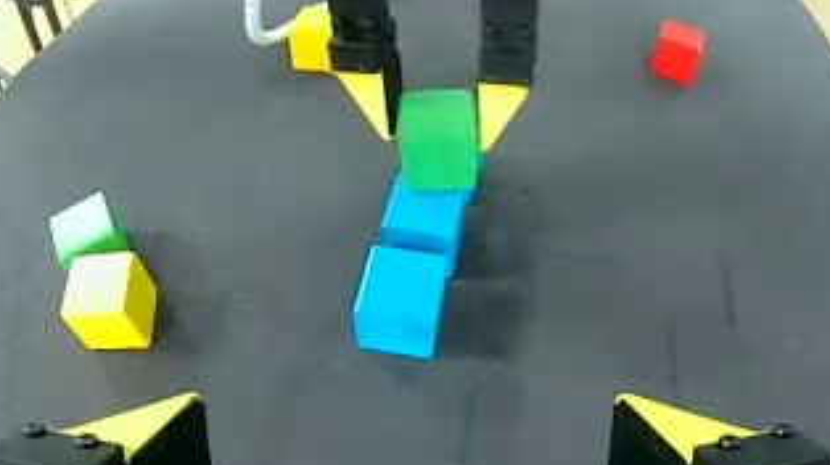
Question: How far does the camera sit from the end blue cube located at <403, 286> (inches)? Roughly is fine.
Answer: It's about 8 inches away.

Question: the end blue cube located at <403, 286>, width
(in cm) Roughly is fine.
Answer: Probably around 3 centimetres.

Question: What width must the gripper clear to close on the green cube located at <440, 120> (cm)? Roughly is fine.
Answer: I'd put it at 3 centimetres.

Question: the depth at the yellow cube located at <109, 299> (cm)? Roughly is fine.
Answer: Roughly 19 centimetres from the viewpoint.

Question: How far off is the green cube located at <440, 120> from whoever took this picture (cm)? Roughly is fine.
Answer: 22 centimetres from the camera.

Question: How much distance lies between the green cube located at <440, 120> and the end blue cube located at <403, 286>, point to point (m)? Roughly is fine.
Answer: Best guess: 0.07 metres.

